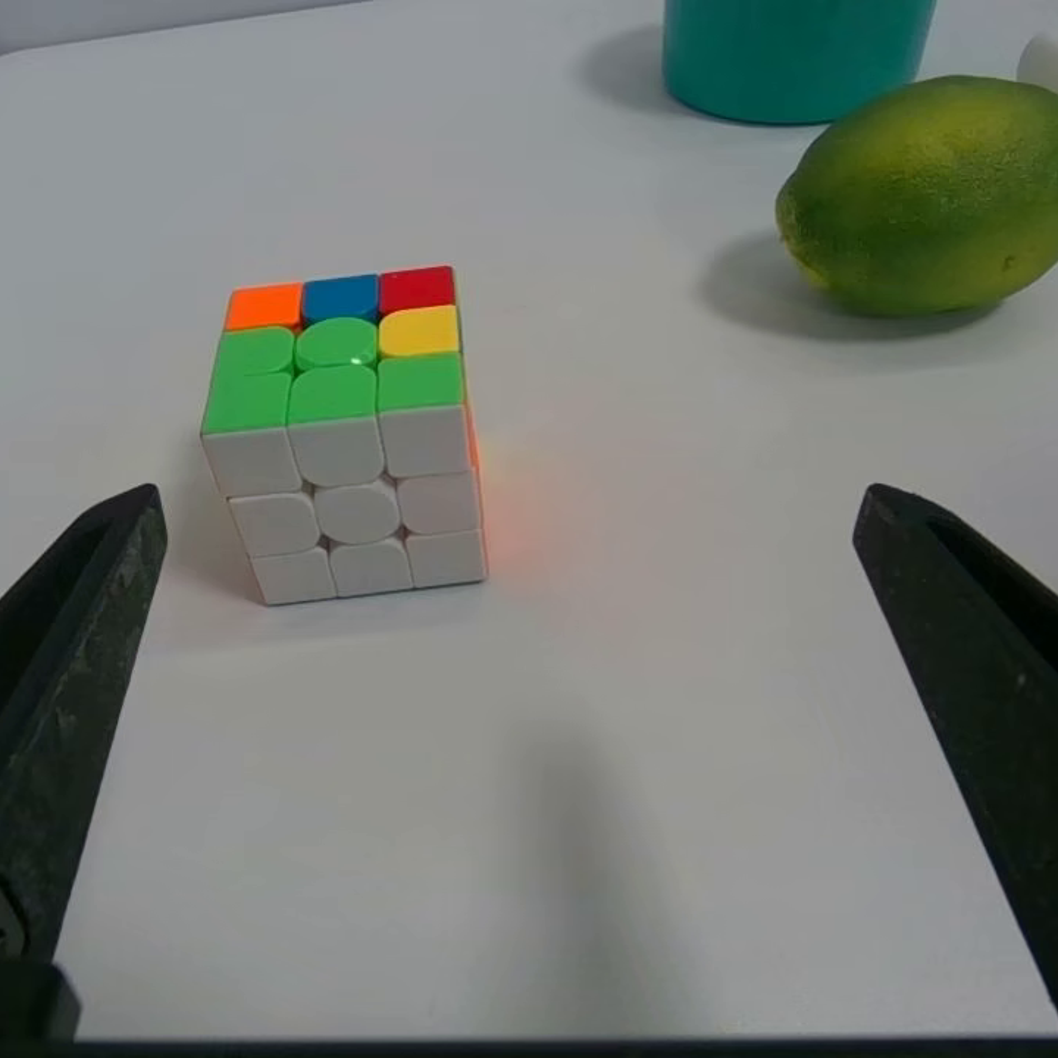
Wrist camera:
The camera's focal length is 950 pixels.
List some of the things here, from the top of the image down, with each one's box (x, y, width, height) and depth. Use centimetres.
1. teal cup: [663, 0, 272, 125], 35.7 cm
2. rubik's cube: [201, 266, 285, 339], 19.3 cm

